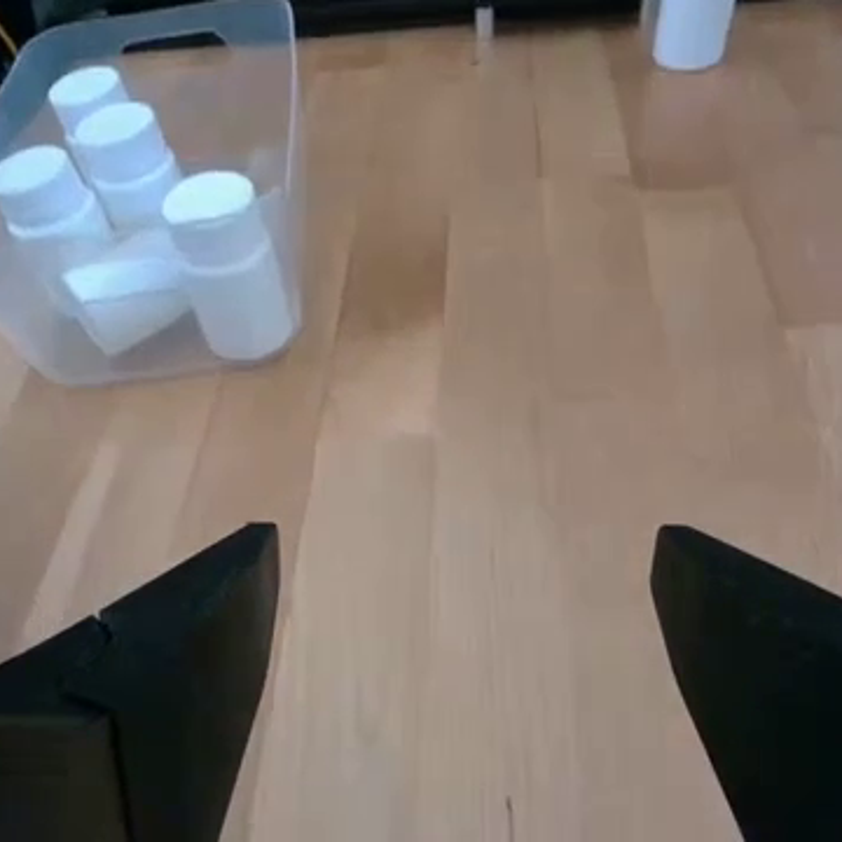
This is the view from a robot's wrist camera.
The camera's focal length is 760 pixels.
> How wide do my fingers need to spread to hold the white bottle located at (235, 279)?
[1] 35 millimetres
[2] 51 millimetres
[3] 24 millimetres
1
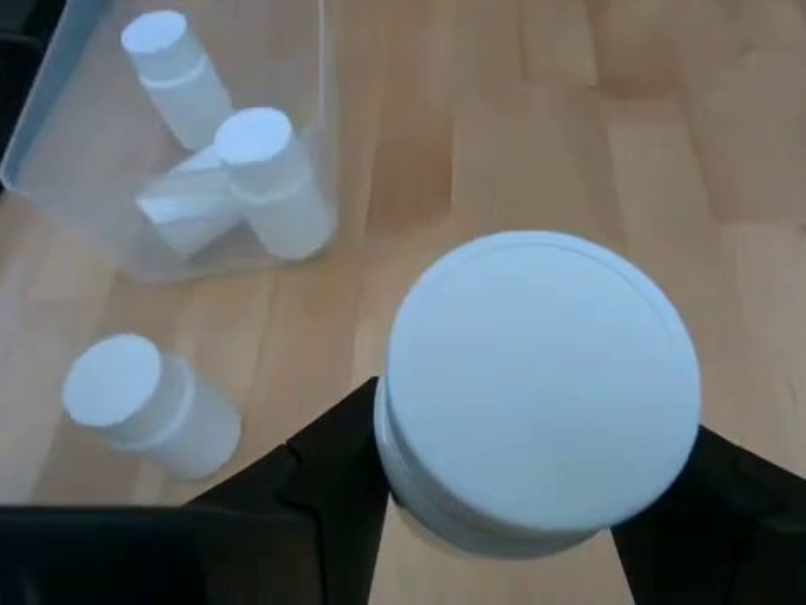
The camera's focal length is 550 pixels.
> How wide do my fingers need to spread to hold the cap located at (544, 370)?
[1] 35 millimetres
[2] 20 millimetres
1
